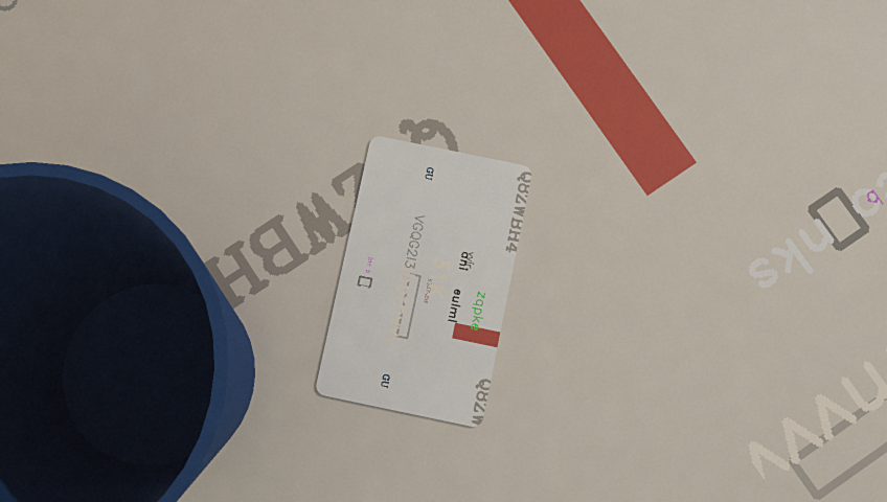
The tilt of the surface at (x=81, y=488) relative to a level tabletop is 83 deg.
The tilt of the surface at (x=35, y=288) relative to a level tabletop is 83 deg.
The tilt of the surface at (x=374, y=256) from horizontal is 0 deg.
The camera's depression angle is 82 deg.
